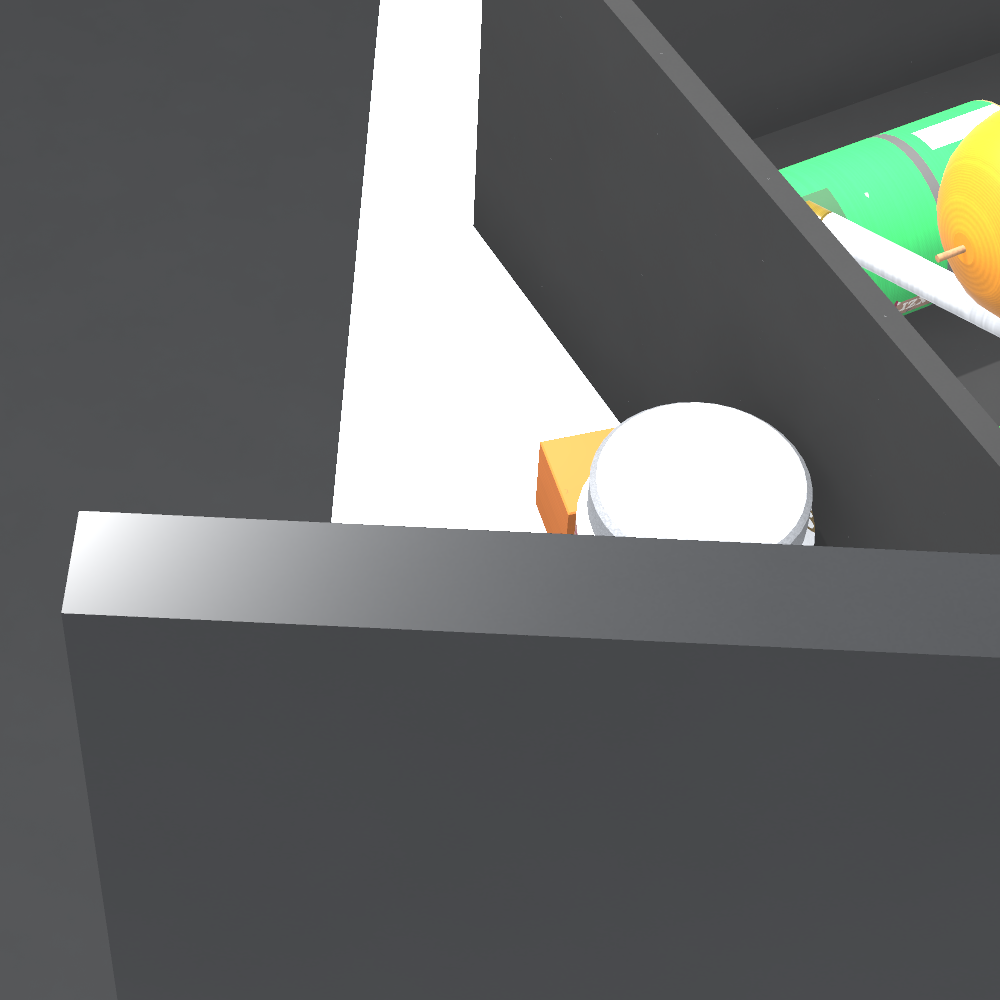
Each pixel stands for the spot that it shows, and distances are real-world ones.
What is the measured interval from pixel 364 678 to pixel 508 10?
1.838 feet

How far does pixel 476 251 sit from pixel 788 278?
0.773ft

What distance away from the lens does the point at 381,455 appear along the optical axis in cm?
96.2

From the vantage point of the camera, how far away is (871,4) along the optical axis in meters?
1.049

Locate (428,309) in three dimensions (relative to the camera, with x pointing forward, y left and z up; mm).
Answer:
(1009, 27, 72)

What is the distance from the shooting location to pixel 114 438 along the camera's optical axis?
204.7cm

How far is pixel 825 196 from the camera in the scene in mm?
957

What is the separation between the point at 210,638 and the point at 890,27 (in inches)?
28.29

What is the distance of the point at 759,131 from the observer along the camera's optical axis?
1.071m

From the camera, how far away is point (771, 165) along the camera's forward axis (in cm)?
81.8

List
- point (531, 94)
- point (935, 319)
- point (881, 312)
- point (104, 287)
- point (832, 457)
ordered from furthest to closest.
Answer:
point (104, 287), point (935, 319), point (531, 94), point (832, 457), point (881, 312)

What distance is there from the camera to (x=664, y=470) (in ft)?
2.738

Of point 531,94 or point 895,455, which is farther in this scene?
point 531,94

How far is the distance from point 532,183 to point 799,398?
6.94 inches

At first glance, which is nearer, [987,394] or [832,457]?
[832,457]

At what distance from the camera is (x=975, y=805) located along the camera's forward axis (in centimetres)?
43.4

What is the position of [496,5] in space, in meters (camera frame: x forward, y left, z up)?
(0.944, 0.001, 0.174)

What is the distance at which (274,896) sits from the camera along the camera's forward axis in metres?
0.462

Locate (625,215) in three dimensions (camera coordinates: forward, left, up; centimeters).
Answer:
(90.8, -4.2, 9.6)

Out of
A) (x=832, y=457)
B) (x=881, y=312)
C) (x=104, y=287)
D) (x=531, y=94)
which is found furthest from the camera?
(x=104, y=287)

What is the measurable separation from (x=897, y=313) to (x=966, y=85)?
0.347m

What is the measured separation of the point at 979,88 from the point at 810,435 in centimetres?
31.2
